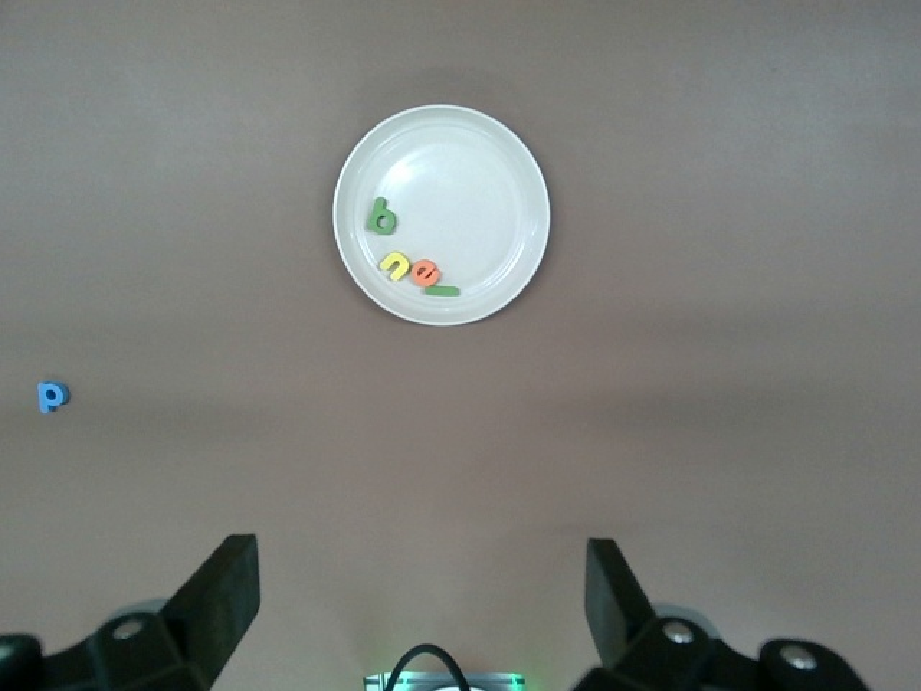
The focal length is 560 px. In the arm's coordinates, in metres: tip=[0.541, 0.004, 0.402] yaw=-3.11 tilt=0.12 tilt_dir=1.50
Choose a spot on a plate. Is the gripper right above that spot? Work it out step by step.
Plate: pixel (458, 180)
Spot straight below the gripper: (453, 314)
Error right in the image: about 0.006 m
Error up in the image: about 0.125 m
Image right, in the arm's axes = (cos(yaw), sin(yaw)) = (cos(-3.11), sin(-3.11)) = (-1.000, -0.032)
Image up, in the arm's axes = (-sin(yaw), cos(yaw)) = (0.032, -1.000)
Move = error right * image right + error up * image up = 0.006 * (-1.000, -0.032) + 0.125 * (0.032, -1.000) = (-0.002, -0.125) m
New position = tip + move = (0.541, 0.004) + (-0.002, -0.125) = (0.539, -0.121) m
Length of the move = sqrt((-0.002)^2 + (-0.125)^2) = 0.125 m
Lined up (within 0.02 m)? 0.125 >= 0.02, so no
